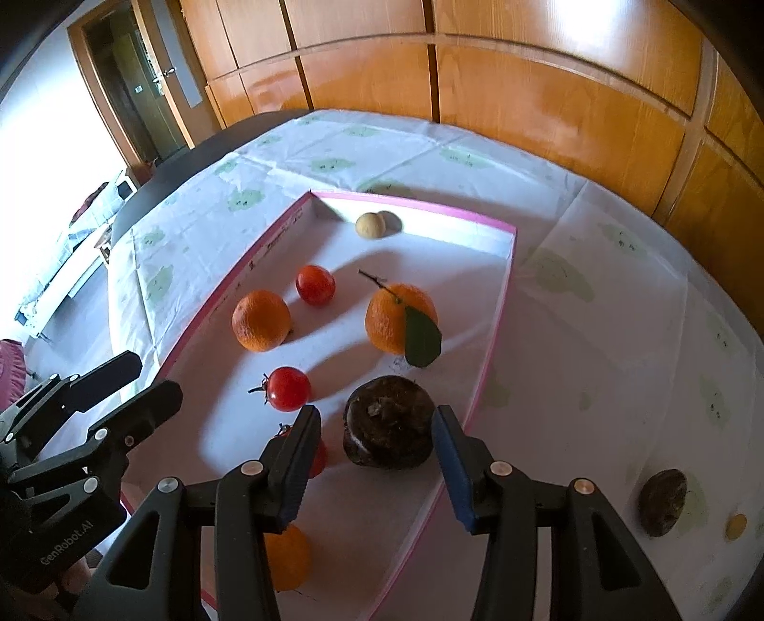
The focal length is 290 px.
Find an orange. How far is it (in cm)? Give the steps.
Pixel: (386, 315)
Edge pixels: (370, 340), (424, 292)
Size in the image = sqrt((424 - 370)^2 + (340 - 292)^2) = 72 px
Actual size ≈ 4.1 cm
Distance from the camera = focal length * actual size / size in the image = 290 * 4.1 / 72 = 16.5 cm
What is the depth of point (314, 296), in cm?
19.5
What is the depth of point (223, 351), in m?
0.20
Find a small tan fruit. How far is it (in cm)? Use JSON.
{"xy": [370, 225], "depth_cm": 22.4}
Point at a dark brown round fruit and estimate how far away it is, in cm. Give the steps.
Pixel: (388, 412)
Edge pixels: (385, 468), (391, 375)
Size in the image = sqrt((391 - 385)^2 + (468 - 375)^2) = 93 px
Actual size ≈ 4.7 cm
Distance from the camera = focal length * actual size / size in the image = 290 * 4.7 / 93 = 14.7 cm
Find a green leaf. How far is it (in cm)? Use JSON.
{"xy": [423, 335], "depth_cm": 15.2}
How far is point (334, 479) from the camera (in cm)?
14.6
